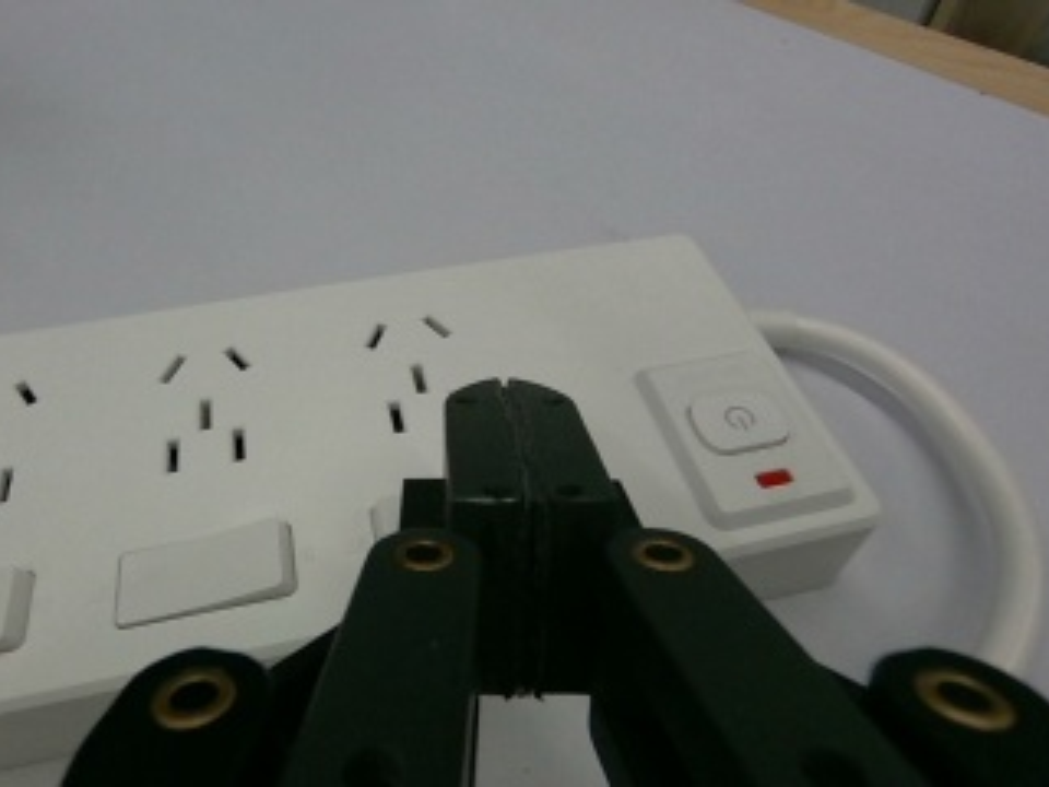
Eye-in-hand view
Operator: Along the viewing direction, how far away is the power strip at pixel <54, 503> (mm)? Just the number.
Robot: 130
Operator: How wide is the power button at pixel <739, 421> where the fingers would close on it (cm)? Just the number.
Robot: 1.7
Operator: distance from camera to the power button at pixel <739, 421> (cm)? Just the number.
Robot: 13.7
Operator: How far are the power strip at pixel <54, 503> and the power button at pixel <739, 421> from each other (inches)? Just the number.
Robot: 5.1
